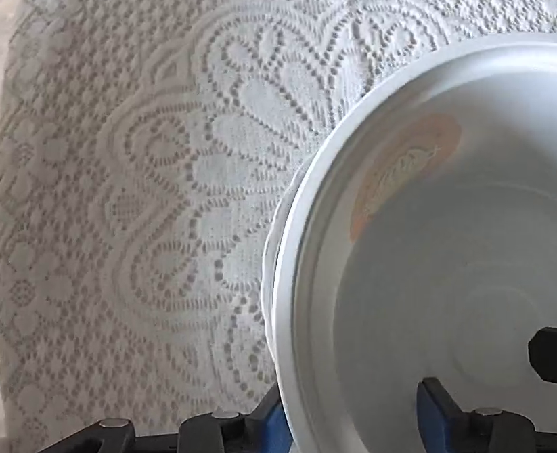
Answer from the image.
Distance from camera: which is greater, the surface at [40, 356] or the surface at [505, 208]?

the surface at [40, 356]

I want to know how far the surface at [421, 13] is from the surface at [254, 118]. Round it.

~12 cm

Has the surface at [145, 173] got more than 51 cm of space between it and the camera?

no

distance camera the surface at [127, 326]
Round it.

~25 cm

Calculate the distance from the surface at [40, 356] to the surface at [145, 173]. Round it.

~12 cm

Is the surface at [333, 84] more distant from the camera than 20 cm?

yes

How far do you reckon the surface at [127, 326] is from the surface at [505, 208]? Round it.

~19 cm

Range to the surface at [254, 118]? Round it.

~27 cm

